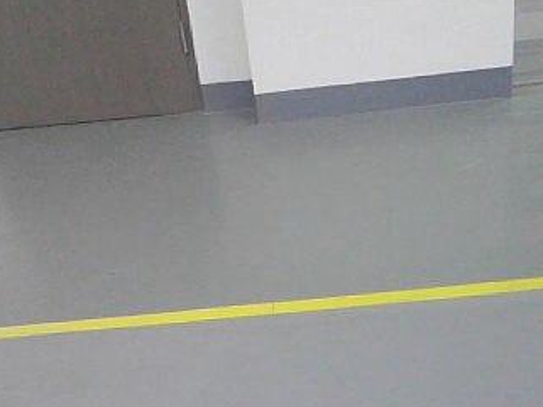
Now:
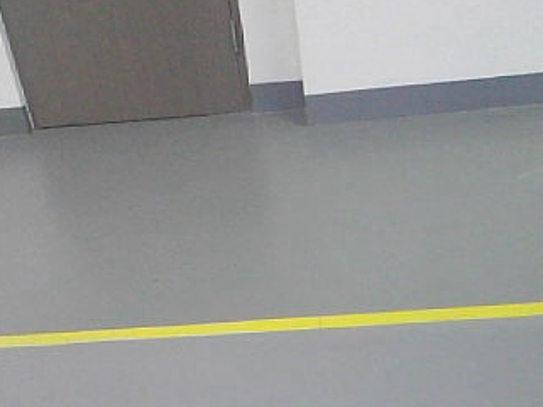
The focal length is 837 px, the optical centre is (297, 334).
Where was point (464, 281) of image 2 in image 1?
[410, 265]
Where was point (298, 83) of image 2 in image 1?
[248, 83]
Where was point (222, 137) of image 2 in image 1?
[175, 136]
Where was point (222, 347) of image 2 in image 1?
[179, 333]
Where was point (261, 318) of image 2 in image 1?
[216, 306]
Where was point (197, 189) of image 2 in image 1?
[151, 187]
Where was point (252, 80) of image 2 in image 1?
[203, 80]
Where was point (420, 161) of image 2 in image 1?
[367, 155]
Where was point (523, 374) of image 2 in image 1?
[465, 348]
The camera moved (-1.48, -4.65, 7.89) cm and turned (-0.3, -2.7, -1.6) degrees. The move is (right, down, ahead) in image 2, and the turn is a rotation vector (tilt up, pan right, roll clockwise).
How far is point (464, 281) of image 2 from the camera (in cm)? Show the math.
Same point in image 1: (410, 265)
Lens distortion: small
Without the rotation = (410, 265) rotated by (0.3, 2.7, 1.6) degrees = (452, 264)
Disparity in y = 264 − 281 = -17 px
Pixels from centre = 264 − 334 = -70 px
Depth = (focal length × move down − pixels from centre × move ahead) / disparity = (837 × (-4.65) − (-70) × 7.89) / (-17) = (-3892.05 − (-552.3)) / (-17) = -3339.75 / (-17) = 196.5 cm
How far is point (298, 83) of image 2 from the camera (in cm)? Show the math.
Same point in image 1: (248, 83)
Lens distortion: small
Without the rotation = (248, 83) rotated by (0.3, 2.7, 1.6) degrees = (295, 78)
Disparity in y = 78 − 83 = -5 px, too small to triangulate
Estimated depth ≈ 331.2 cm
